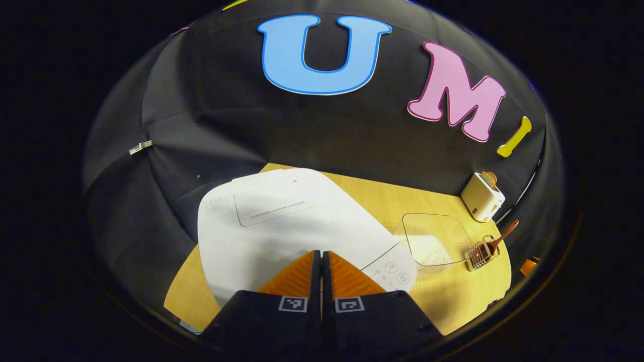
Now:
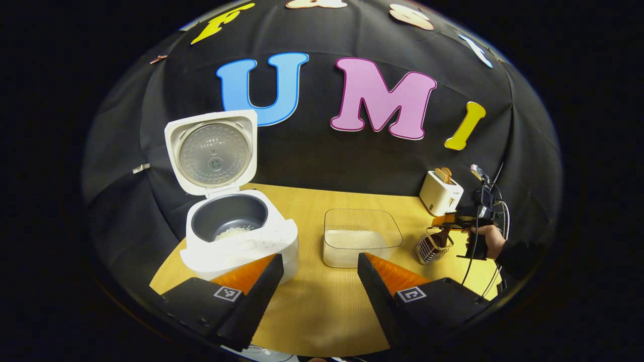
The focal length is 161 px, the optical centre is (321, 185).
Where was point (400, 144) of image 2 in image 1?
[463, 142]
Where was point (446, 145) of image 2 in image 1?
[498, 150]
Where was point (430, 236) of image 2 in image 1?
[486, 244]
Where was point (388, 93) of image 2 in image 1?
[469, 90]
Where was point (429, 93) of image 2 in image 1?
[500, 99]
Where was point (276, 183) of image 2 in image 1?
[316, 166]
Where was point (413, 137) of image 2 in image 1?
[480, 138]
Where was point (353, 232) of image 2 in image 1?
[415, 236]
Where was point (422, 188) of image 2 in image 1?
[465, 189]
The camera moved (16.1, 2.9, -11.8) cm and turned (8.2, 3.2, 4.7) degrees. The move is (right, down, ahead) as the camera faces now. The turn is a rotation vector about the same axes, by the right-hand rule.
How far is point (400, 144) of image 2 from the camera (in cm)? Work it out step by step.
In image 1: (463, 142)
Lens distortion: too large to triangulate
Estimated depth ≈ 53.7 cm
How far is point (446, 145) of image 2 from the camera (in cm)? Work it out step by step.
In image 1: (498, 150)
Lens distortion: too large to triangulate
Estimated depth ≈ 50.8 cm
